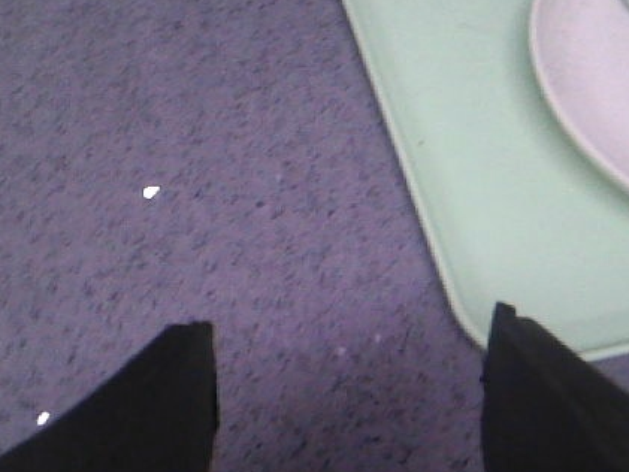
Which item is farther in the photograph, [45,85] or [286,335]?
[45,85]

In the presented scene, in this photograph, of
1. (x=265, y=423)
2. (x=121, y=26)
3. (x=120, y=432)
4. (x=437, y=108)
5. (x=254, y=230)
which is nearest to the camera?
(x=120, y=432)

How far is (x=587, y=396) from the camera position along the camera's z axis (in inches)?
3.50

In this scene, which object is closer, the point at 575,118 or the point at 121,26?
the point at 575,118

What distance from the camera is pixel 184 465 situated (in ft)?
0.34

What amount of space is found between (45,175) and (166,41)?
0.09 meters

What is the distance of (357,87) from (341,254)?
9.1 centimetres

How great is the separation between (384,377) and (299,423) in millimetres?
37

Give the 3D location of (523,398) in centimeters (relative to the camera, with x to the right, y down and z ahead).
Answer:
(2.9, 2.2, 10.1)

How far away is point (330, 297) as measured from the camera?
30.5cm

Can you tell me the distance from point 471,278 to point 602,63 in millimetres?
138

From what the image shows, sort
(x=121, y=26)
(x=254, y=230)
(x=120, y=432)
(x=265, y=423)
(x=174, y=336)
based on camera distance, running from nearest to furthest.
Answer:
(x=120, y=432) < (x=174, y=336) < (x=265, y=423) < (x=254, y=230) < (x=121, y=26)

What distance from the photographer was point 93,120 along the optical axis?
0.35 m

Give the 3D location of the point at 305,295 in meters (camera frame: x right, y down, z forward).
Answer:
(-0.004, 0.024, 0.306)

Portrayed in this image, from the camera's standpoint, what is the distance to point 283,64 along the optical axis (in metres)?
0.36

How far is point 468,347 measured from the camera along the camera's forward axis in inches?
11.60

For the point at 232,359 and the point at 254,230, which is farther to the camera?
the point at 254,230

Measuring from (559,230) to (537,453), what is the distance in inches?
9.25

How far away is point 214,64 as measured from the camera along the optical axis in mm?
362

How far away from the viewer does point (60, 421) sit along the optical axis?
0.09 metres

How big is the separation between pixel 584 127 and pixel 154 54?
0.693 ft

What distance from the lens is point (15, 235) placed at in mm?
319

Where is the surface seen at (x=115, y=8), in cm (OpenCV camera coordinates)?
(-10.2, -11.8, 37.9)
